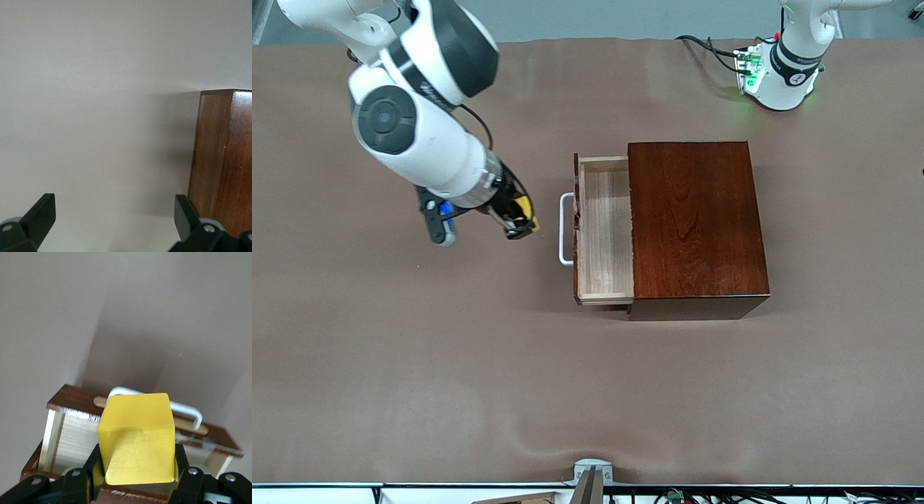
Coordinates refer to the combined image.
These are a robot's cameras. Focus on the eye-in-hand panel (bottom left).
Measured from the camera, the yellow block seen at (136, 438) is 0.13 m away.
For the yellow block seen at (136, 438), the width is 0.05 m.
